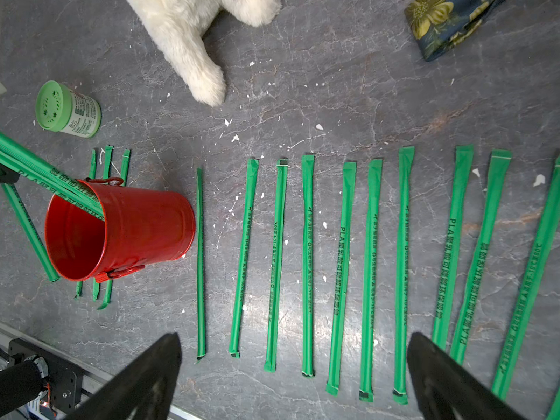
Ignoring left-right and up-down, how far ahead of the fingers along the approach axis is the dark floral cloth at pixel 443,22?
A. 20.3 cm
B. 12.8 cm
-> A
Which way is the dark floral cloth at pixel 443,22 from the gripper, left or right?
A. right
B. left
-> A
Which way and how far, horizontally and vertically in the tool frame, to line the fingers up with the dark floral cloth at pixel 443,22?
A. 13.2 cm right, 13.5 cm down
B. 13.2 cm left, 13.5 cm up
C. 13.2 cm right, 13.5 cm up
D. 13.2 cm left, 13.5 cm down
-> C
